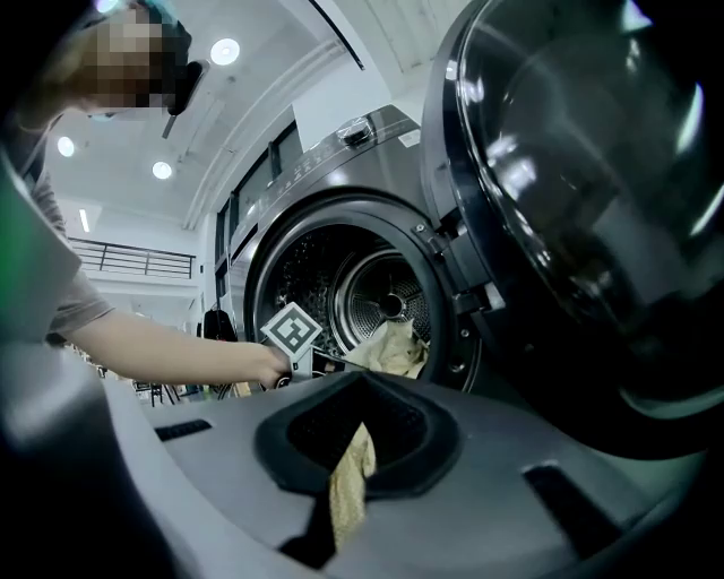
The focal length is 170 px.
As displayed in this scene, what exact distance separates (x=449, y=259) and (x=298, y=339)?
22.1 centimetres

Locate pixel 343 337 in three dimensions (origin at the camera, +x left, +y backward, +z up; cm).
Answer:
(8.4, -75.7, -23.1)

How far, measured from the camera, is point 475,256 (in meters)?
0.123

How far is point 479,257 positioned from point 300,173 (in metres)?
0.360

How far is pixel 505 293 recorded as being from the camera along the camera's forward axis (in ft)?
0.364

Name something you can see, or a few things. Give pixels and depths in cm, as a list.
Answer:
- drum (380,299): 72.8 cm

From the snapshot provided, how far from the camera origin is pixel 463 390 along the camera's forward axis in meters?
0.173

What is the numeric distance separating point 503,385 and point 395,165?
327 mm

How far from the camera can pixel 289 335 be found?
23.2 cm

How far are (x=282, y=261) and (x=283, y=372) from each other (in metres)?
0.233

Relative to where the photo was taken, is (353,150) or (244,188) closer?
(353,150)

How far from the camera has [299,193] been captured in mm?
296

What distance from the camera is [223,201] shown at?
11.688 ft

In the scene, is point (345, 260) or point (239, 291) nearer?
point (239, 291)

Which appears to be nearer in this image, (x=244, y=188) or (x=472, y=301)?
(x=472, y=301)

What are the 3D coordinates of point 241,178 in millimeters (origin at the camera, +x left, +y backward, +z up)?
(2942, -3234, 2674)

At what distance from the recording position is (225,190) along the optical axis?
3313 millimetres

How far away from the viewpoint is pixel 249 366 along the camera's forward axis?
21.4 centimetres
